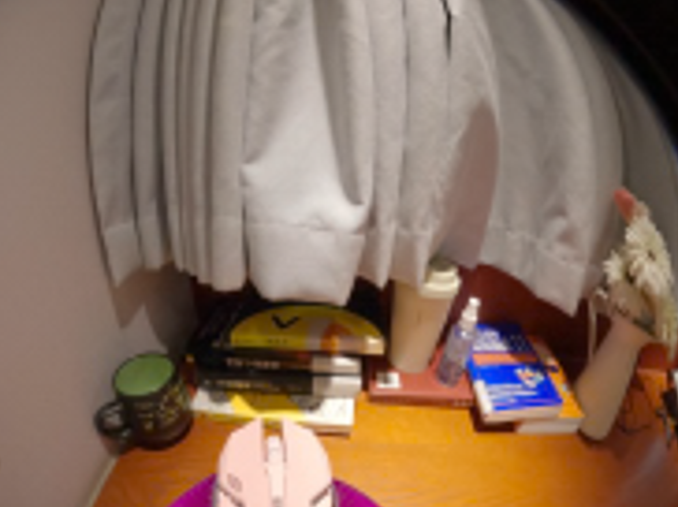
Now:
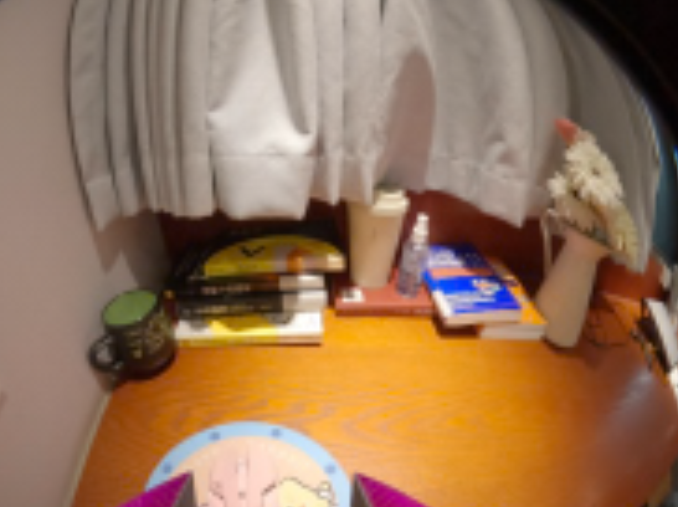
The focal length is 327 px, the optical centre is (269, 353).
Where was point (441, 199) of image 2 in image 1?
[492, 275]
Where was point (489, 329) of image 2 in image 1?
[527, 425]
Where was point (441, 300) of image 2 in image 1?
[482, 392]
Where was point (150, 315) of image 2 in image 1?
[165, 387]
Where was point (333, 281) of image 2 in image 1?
[370, 364]
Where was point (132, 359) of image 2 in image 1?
[142, 430]
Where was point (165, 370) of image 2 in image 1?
[178, 442]
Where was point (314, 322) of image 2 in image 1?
[345, 411]
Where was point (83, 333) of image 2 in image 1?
[91, 395]
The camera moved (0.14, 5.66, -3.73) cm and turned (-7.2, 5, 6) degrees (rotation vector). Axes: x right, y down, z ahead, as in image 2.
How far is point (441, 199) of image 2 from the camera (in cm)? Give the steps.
Match in image 1: (492, 275)
Lens distortion: too large to triangulate
Depth ≈ 48.3 cm
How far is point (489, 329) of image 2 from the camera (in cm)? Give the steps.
Match in image 1: (527, 425)
Lens distortion: too large to triangulate
Depth ≈ 42.3 cm
